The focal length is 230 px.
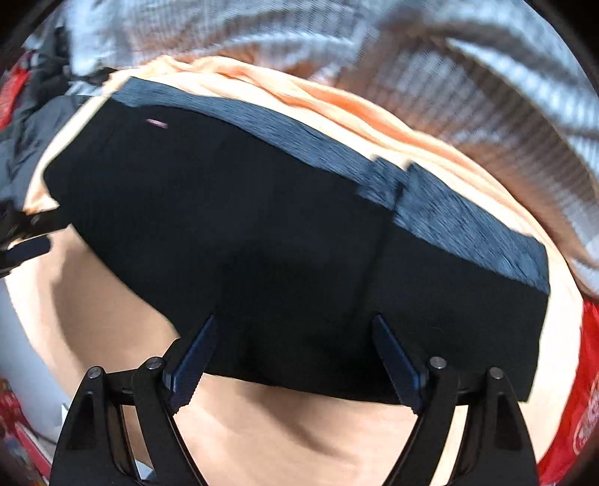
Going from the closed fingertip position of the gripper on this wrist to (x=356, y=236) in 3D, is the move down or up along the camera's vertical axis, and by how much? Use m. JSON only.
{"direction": "up", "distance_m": 0.048}

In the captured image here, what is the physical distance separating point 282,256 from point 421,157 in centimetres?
18.0

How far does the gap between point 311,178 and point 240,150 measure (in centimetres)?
6.7

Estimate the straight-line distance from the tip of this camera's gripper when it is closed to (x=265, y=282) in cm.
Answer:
3.2

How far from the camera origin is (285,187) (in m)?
0.169

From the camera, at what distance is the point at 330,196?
0.548 ft

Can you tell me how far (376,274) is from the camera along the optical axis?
0.466ft

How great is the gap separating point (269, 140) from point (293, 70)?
125 millimetres

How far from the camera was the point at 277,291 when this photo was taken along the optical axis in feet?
0.473

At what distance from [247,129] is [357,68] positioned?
0.138 meters

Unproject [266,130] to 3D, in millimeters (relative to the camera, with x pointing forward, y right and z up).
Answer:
(185, -24, 111)

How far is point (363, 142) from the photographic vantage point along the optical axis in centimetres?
20.3

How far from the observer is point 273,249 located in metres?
0.153

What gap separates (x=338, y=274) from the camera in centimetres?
14.5

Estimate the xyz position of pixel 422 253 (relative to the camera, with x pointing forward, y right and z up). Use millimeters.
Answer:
(148, 93, 0)

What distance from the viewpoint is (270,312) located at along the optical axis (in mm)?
140

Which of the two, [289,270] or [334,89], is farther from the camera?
[334,89]

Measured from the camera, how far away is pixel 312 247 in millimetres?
152

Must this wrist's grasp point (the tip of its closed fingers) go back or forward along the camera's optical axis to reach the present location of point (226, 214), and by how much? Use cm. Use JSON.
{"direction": "forward", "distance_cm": 3.3}

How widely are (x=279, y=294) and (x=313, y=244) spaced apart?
4.0 centimetres

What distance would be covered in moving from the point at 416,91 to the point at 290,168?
0.160 m

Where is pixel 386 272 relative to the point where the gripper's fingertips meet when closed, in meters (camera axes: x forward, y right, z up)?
(0.013, 0.060, 0.025)

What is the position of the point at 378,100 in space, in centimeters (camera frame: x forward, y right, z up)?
(20.1, 9.4, 17.1)

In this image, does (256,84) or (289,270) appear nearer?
(289,270)
